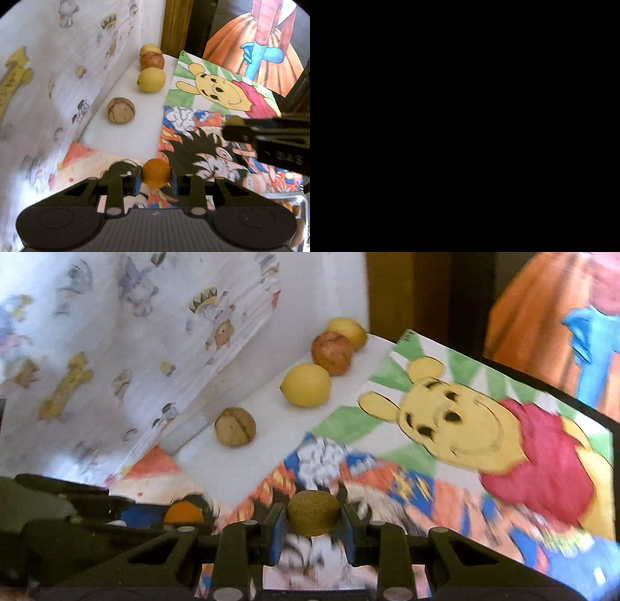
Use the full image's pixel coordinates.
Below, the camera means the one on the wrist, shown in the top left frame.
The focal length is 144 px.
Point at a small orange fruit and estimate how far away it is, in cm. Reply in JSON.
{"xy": [156, 174], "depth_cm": 13.3}
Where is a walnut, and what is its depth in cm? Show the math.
Location: (121, 110)
Endpoints: (106, 110), (135, 110)
Size in pixels = 135 - 106 = 29 px
True size ≈ 4.9 cm
Distance from the camera = focal length * true size / size in pixels = 144 * 4.9 / 29 = 24.3 cm
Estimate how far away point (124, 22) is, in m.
0.187
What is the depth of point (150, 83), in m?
0.279
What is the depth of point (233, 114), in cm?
28.6
